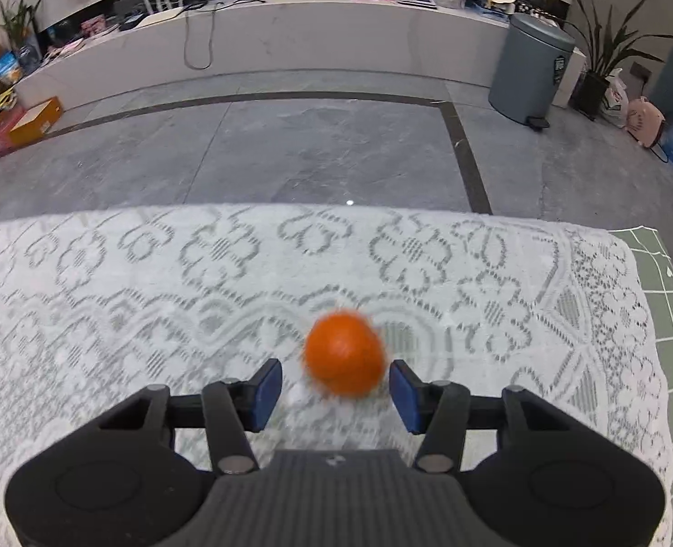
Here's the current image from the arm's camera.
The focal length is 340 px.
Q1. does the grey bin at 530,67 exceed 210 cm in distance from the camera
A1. No

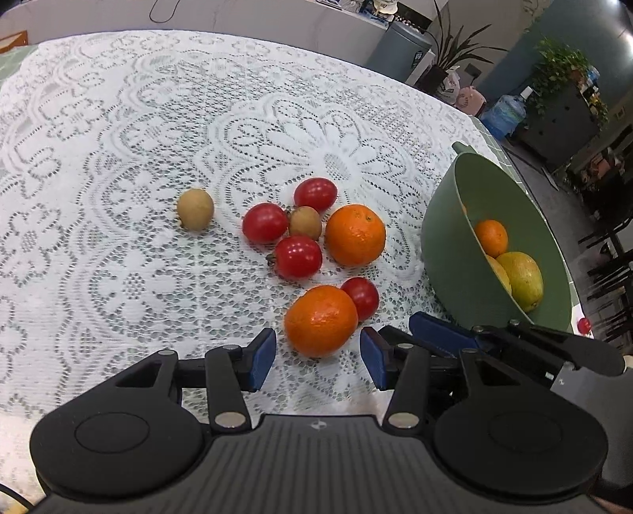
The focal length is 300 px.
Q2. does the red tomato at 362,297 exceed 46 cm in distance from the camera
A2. No

